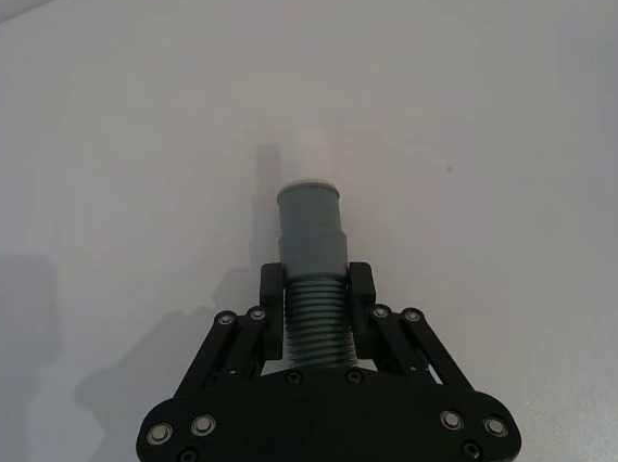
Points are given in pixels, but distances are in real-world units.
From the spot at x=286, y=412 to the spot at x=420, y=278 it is 9.7 centimetres.
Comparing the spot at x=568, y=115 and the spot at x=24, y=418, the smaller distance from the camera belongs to the spot at x=24, y=418.
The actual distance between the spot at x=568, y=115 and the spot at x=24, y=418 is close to 27.9 centimetres.
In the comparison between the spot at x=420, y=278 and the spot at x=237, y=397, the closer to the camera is the spot at x=237, y=397.
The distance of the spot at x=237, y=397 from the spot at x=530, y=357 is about 12.4 centimetres.
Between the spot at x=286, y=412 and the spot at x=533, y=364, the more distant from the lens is the spot at x=533, y=364.
